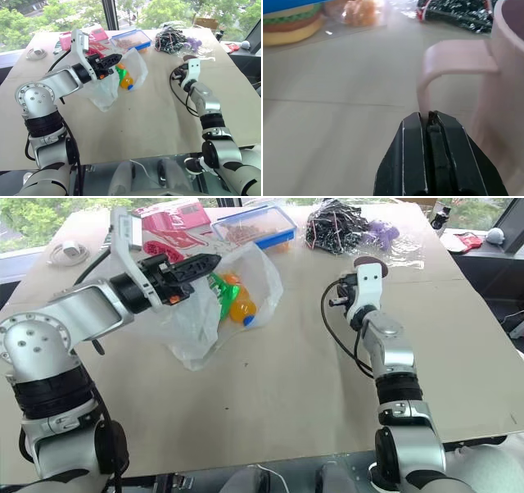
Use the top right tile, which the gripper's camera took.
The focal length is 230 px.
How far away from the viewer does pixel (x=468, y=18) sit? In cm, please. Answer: 29.6cm.
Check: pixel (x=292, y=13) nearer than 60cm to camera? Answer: Yes.
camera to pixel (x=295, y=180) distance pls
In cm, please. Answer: 15.7cm.
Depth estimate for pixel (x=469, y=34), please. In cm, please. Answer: 29.7cm.
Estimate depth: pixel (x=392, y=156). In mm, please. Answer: 66mm.
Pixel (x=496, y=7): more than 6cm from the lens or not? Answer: Yes.
